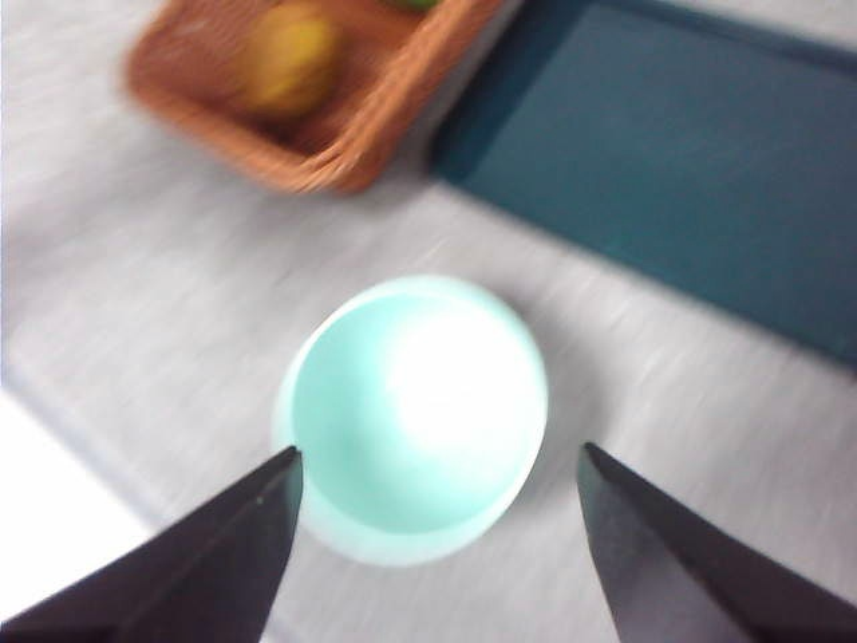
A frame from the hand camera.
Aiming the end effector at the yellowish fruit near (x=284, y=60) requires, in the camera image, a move up.
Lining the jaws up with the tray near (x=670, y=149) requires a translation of 4.8 inches to the right and 1.6 inches up.
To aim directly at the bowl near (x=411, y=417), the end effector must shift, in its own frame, down.
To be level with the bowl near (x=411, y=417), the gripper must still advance 6.8 inches.
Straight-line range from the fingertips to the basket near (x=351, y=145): 8.9 inches.
